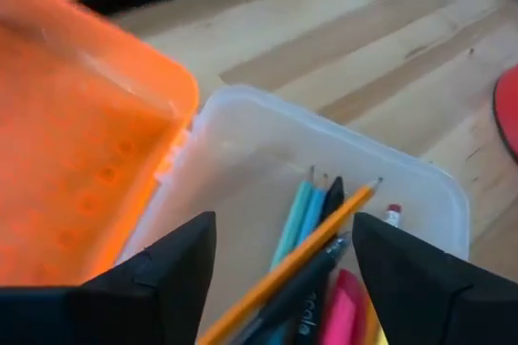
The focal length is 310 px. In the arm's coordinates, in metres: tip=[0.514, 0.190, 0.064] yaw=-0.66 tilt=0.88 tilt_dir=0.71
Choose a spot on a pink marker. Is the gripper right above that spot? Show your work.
Pink marker: pixel (341, 311)
Going straight down, the gripper lands at: (258, 262)
Error right in the picture ≈ 0.039 m
Error up in the picture ≈ -0.022 m
Picture right, in the arm's axes = (cos(yaw), sin(yaw)) = (cos(-0.66), sin(-0.66)) = (0.790, -0.613)
Picture up, in the arm's axes = (-sin(yaw), cos(yaw)) = (0.613, 0.790)
Move = error right · picture right + error up · picture up = 0.039 · (0.790, -0.613) + (-0.022) · (0.613, 0.790) = (0.017, -0.041) m
Target = tip + move = (0.514, 0.190) + (0.017, -0.041) = (0.531, 0.149) m
Distance to move = √(0.017² + (-0.041)²) = 0.044 m
Lined up (within 0.02 m)? 0.044 ≥ 0.02, so no
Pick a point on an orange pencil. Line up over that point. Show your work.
Orange pencil: pixel (321, 235)
Going straight down, the gripper lands at: (258, 262)
Error right in the picture ≈ 0.029 m
Error up in the picture ≈ 0.011 m
Picture right, in the arm's axes = (cos(yaw), sin(yaw)) = (cos(-0.66), sin(-0.66)) = (0.790, -0.613)
Picture up, in the arm's axes = (-sin(yaw), cos(yaw)) = (0.613, 0.790)
Move = error right · picture right + error up · picture up = 0.029 · (0.790, -0.613) + 0.011 · (0.613, 0.790) = (0.030, -0.009) m
Target = tip + move = (0.514, 0.190) + (0.030, -0.009) = (0.544, 0.181) m
Distance to move = √(0.030² + (-0.009)²) = 0.031 m
Lined up to begin with (within 0.02 m)? 0.031 ≥ 0.02, so no
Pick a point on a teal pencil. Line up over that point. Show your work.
Teal pencil: pixel (294, 216)
Going straight down, the gripper lands at: (258, 262)
Error right in the picture ≈ 0.019 m
Error up in the picture ≈ 0.024 m
Picture right, in the arm's axes = (cos(yaw), sin(yaw)) = (cos(-0.66), sin(-0.66)) = (0.790, -0.613)
Picture up, in the arm's axes = (-sin(yaw), cos(yaw)) = (0.613, 0.790)
Move = error right · picture right + error up · picture up = 0.019 · (0.790, -0.613) + 0.024 · (0.613, 0.790) = (0.030, 0.007) m
Target = tip + move = (0.514, 0.190) + (0.030, 0.007) = (0.544, 0.197) m
Distance to move = √(0.030² + 0.007²) = 0.031 m
Lined up to begin with (within 0.02 m)? 0.031 ≥ 0.02, so no
